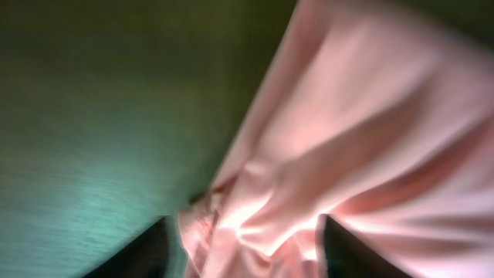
Horizontally, the pink fabric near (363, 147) is offset from the gripper to the right.
Judging by the wrist camera, the tool tip reaches alignment with the pink fabric by moving up.
The fingertips would draw even with the pink fabric after a forward move of 46 millimetres.
